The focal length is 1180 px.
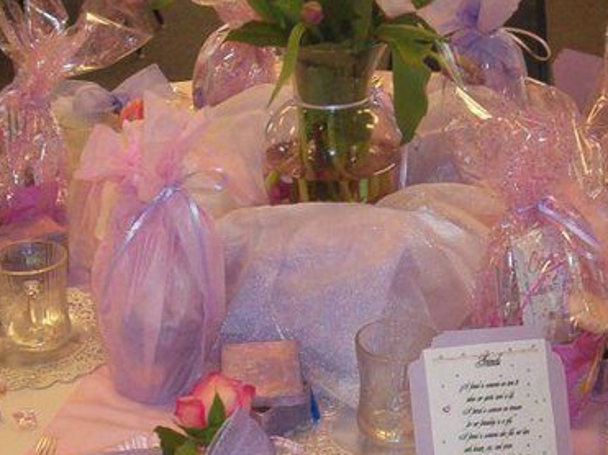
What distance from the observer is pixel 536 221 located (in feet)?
4.16

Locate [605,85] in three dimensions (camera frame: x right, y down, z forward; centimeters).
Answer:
(40, -19, 159)

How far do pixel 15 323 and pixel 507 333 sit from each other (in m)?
0.63

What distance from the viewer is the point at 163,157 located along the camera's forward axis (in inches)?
49.8

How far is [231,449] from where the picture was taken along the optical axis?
1.04m

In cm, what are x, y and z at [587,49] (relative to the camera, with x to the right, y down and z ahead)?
(119, -74, 498)

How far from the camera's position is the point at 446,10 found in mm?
1684

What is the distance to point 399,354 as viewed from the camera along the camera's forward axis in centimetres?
125

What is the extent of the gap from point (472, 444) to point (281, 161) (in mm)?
547

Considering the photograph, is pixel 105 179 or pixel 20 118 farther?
pixel 20 118

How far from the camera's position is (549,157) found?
126 centimetres

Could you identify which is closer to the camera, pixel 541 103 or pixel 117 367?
pixel 117 367

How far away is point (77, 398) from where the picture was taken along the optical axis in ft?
4.36

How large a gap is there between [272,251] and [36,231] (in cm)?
43

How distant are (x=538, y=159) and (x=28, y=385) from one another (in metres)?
0.63

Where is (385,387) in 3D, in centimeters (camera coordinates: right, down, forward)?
(9, 17, 122)

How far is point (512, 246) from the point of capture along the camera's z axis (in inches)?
49.9

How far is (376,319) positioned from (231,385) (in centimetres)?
23

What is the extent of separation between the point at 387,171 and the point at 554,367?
0.46m

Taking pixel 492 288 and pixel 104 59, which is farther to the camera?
pixel 104 59

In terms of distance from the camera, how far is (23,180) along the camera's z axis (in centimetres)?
163
